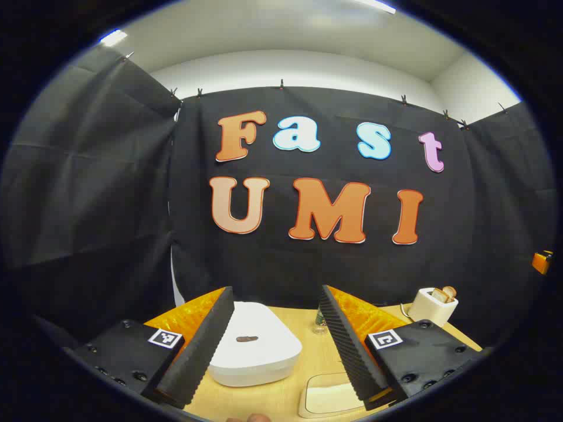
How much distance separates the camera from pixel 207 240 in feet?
3.042

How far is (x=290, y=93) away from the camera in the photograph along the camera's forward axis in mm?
875

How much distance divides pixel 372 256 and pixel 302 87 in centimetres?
111.0

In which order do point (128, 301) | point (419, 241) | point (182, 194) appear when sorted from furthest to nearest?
1. point (182, 194)
2. point (419, 241)
3. point (128, 301)

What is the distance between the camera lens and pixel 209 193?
91.6 cm

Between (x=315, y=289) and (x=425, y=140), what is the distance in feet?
3.576

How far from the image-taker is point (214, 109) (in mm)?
929

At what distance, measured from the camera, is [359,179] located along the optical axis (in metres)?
0.802

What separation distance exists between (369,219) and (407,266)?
35.6 centimetres

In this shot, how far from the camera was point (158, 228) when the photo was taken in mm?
846

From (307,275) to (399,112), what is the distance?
1.137 metres

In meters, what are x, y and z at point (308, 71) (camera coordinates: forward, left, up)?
(0.911, -0.189, 1.054)

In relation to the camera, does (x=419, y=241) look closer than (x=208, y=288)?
Yes

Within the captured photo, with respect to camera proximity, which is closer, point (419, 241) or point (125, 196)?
point (125, 196)

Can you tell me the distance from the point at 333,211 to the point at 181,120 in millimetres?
1098

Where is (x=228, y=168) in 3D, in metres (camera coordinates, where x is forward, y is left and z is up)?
(0.893, 0.266, 0.243)

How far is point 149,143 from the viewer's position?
740mm

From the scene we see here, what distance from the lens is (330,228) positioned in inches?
31.80

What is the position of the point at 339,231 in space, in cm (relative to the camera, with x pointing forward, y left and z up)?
(80.4, -26.1, -10.5)

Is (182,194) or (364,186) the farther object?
(182,194)

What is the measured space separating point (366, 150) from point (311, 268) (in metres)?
0.695

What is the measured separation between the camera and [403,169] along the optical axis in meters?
0.772

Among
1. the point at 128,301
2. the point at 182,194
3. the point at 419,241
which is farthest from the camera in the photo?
the point at 182,194
